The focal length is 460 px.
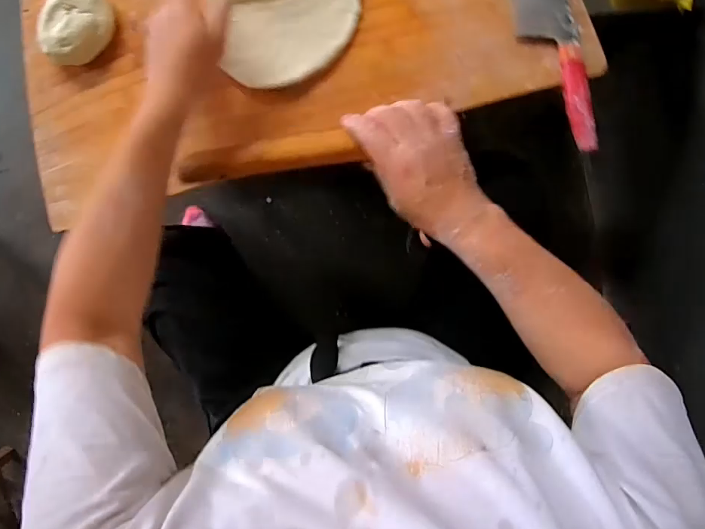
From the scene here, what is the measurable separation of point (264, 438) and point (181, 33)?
0.319 m

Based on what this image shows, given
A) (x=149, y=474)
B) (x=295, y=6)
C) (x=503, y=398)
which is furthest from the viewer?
(x=295, y=6)

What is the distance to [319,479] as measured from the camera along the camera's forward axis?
0.252 metres

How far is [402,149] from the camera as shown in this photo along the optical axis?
1.205 ft

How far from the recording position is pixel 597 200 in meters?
0.933

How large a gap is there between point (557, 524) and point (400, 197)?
0.887ft

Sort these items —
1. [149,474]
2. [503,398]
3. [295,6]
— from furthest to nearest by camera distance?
[295,6] → [503,398] → [149,474]

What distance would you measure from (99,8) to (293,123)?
26.2cm

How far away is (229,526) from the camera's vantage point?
0.217 m

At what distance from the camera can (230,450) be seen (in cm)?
28.0

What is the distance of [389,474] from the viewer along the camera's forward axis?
0.253 metres

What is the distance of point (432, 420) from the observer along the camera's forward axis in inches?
11.64

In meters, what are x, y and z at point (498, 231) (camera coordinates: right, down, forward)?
(0.118, -0.024, 0.362)

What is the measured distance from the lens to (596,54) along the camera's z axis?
42.9 cm

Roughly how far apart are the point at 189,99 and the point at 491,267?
0.283 meters

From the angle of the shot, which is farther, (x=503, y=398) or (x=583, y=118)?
(x=583, y=118)

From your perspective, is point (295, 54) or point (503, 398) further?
point (295, 54)

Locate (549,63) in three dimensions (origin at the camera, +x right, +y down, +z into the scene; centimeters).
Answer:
(21.9, -20.8, 43.4)

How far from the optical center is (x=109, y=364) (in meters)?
0.283

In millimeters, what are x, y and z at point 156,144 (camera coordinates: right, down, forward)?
(-152, -91, 327)

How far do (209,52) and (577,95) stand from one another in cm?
36.7

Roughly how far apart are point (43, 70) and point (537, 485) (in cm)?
61.7
